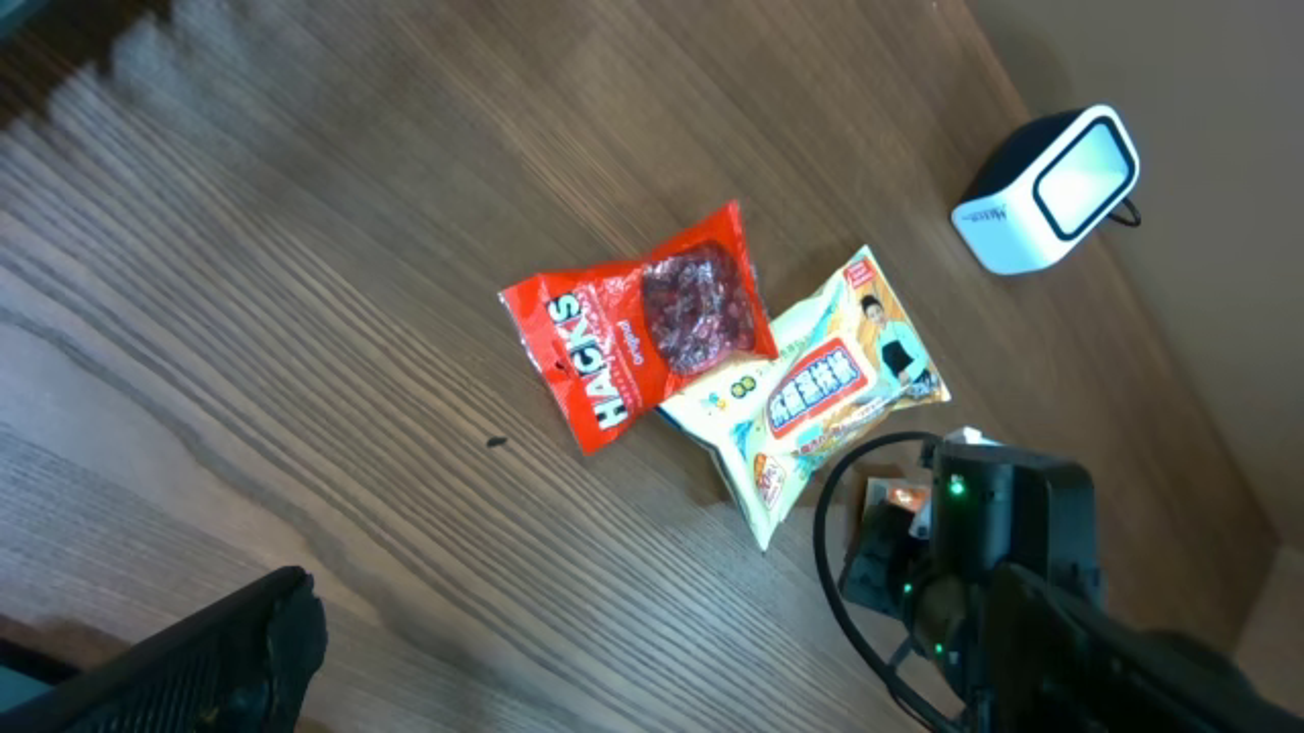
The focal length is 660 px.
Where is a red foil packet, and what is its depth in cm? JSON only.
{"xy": [626, 324], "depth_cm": 40.8}
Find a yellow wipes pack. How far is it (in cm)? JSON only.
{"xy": [777, 414], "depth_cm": 47.1}
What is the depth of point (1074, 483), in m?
0.30
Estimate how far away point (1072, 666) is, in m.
0.07
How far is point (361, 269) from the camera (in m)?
0.37
